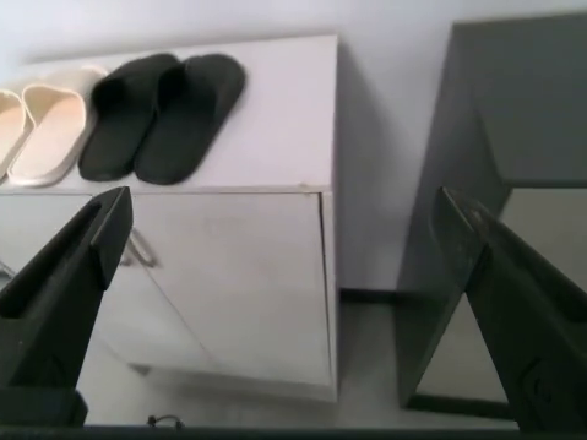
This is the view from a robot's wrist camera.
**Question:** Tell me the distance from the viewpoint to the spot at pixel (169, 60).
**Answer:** The depth is 50.0 cm.

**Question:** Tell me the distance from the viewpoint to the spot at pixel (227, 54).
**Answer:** The depth is 52.2 cm.

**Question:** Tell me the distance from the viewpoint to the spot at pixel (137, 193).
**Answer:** The depth is 40.6 cm.

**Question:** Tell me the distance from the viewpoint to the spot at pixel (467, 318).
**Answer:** The depth is 54.7 cm.

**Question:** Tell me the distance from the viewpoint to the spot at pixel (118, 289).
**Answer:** The depth is 58.3 cm.

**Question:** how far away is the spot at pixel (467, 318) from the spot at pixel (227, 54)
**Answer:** It comes to 47.0 cm.

